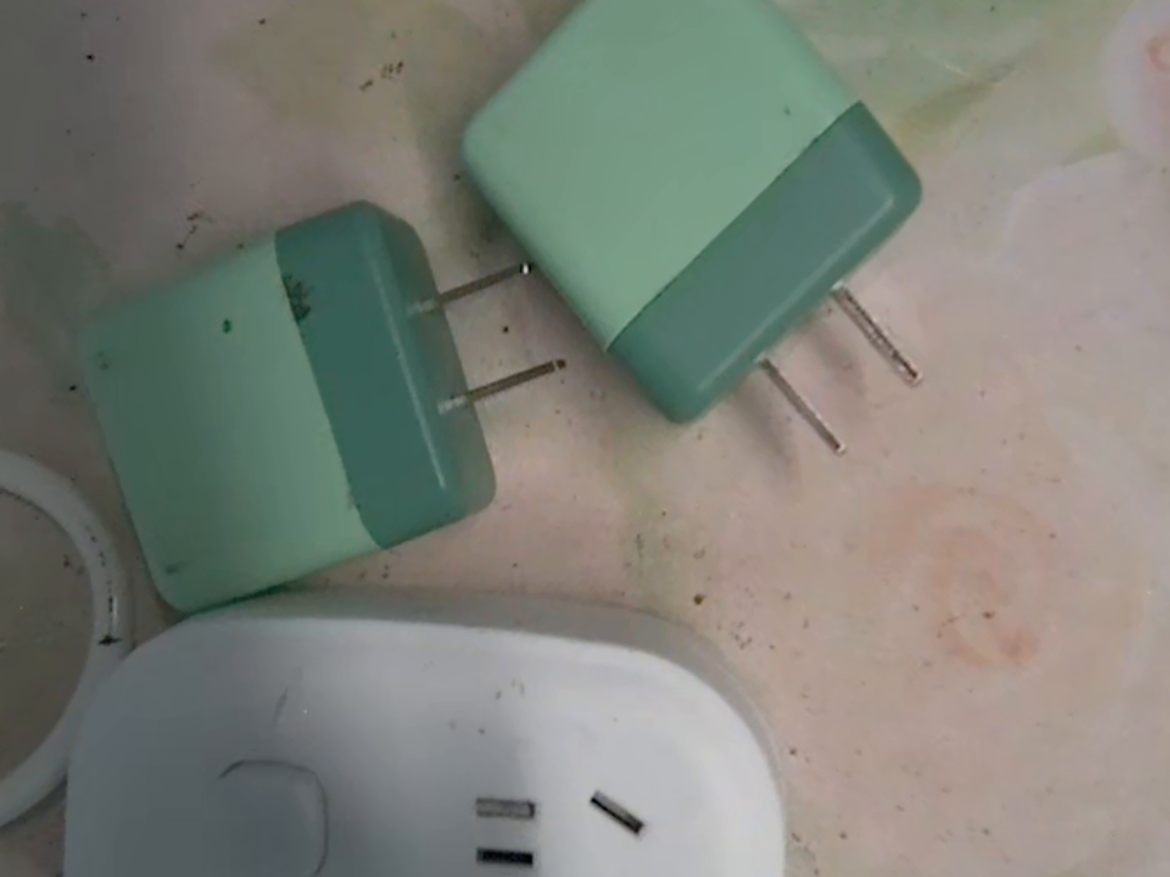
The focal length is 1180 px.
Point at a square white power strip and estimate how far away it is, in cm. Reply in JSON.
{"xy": [356, 772], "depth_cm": 15.3}
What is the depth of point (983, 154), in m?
0.164
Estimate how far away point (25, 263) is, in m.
0.181
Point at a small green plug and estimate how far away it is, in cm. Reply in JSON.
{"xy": [694, 175], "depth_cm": 14.4}
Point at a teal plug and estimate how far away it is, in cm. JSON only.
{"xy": [286, 408], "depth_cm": 15.3}
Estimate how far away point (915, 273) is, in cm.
16.6
